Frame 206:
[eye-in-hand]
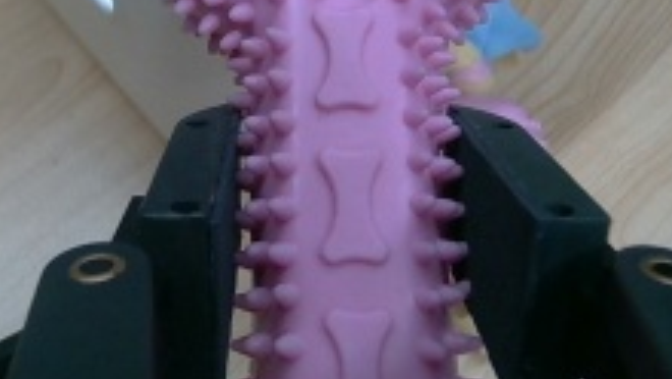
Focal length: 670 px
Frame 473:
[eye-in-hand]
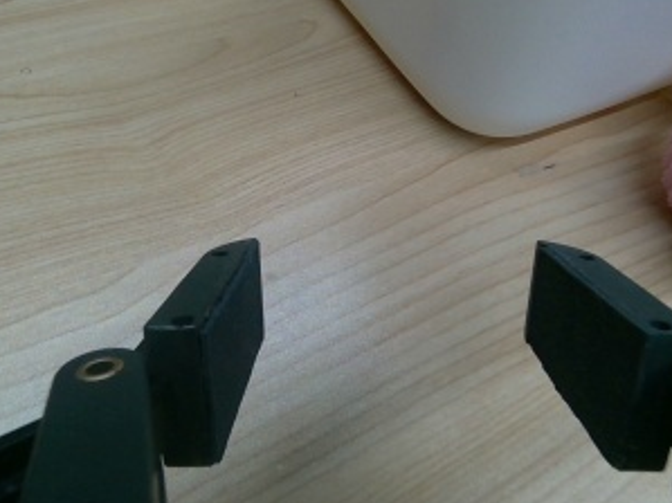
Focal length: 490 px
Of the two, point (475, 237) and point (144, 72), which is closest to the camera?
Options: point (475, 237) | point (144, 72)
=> point (475, 237)
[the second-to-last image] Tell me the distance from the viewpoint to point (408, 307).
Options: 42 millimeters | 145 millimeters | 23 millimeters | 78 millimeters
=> 78 millimeters
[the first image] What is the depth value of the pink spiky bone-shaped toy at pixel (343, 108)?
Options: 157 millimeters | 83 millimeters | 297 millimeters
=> 83 millimeters
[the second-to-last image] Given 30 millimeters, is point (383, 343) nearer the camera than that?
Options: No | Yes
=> No
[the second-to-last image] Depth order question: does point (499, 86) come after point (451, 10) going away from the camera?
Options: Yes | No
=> Yes
